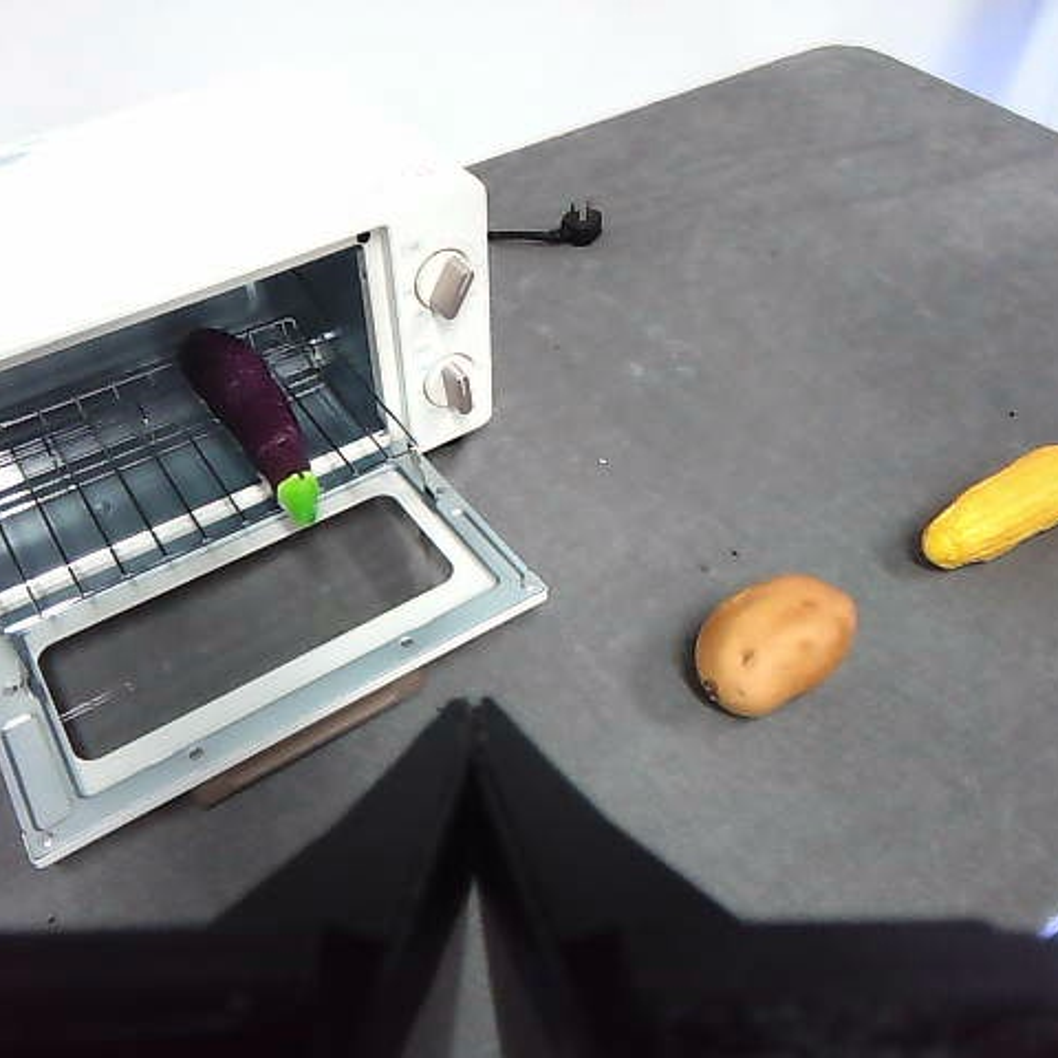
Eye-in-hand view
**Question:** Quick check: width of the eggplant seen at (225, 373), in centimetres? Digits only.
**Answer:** 3.7

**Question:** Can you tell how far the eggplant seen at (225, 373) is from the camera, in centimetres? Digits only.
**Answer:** 58.2

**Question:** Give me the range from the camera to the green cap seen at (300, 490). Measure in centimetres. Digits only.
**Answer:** 54.4

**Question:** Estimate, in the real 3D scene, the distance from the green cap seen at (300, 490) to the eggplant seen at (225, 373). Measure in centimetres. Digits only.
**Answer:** 9.4

